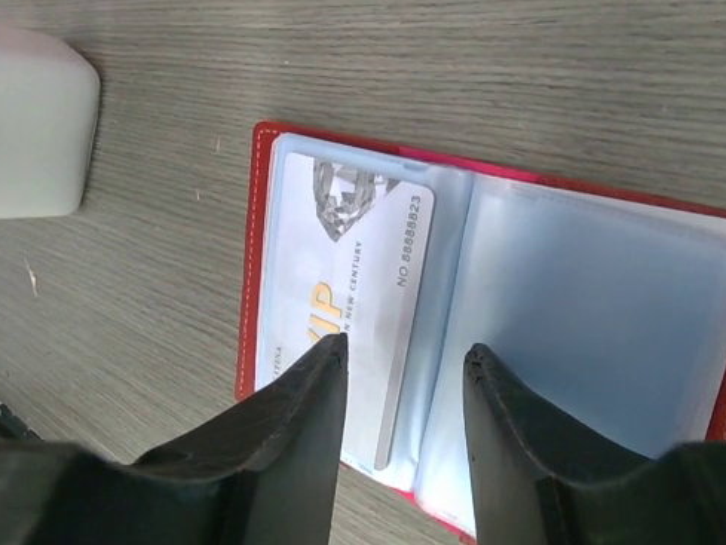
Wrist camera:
<question>Is the white credit card at (346, 239) to the gripper's left or to its right?</question>
<answer>left</answer>
<question>Compute the depth of the white credit card at (346, 239) in camera coordinates. (in cm) No need to be exact.</question>
<answer>about 17 centimeters</answer>
